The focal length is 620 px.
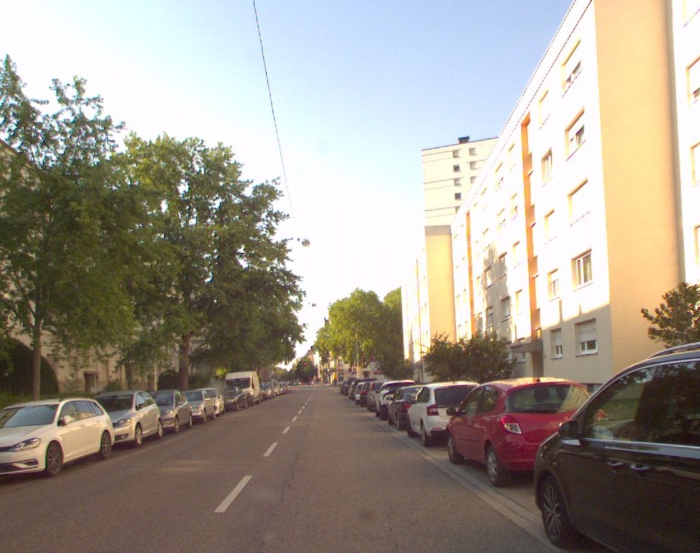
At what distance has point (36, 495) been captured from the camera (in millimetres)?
9232

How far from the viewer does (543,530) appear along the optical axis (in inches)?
241

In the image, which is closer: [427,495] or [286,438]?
[427,495]

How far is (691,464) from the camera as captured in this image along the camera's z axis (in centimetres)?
350

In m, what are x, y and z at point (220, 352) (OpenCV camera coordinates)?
(-13.51, 7.82, 62.75)

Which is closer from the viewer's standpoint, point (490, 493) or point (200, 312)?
point (490, 493)

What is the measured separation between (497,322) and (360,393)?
34.3ft

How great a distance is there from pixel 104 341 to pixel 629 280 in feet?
62.5

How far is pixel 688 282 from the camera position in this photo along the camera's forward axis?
18.8 meters

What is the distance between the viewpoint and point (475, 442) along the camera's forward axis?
9595 millimetres

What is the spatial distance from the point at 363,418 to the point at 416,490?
18.3 m

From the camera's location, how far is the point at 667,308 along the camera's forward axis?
62.9ft

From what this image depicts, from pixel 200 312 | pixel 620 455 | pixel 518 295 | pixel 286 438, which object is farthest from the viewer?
pixel 200 312

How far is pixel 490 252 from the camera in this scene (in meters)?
44.4

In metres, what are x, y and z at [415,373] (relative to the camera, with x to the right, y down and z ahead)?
(7.54, 11.40, 72.89)

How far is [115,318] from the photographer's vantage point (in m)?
22.1

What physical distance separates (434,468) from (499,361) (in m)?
27.0

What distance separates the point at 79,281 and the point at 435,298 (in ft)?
137

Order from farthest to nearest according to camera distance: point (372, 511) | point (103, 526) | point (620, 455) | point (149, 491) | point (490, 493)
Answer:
point (149, 491), point (490, 493), point (372, 511), point (103, 526), point (620, 455)

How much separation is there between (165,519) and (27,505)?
2564 mm

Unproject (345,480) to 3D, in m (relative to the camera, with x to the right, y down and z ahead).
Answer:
(-0.10, 3.26, 9.72)

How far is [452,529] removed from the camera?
6213 mm

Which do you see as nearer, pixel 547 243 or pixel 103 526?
pixel 103 526
